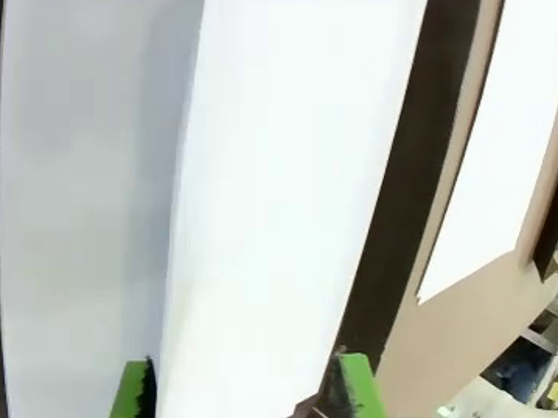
Operator: Between the surface at (468, 84) and the surface at (173, 73), what's closest to the camera?
Robot: surface at (173, 73)
Operator: Between the surface at (25, 55) and the surface at (376, 292), what's closest to the camera?
Robot: surface at (25, 55)
Operator: Between the surface at (252, 383) and the surface at (76, 42), what's closest to the camera?
Robot: surface at (76, 42)
